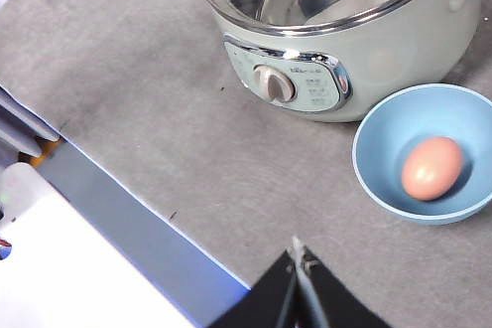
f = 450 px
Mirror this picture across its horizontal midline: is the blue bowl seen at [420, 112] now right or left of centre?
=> Right
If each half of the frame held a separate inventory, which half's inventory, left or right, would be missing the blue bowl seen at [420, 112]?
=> Left
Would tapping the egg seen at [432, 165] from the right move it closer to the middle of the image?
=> Yes
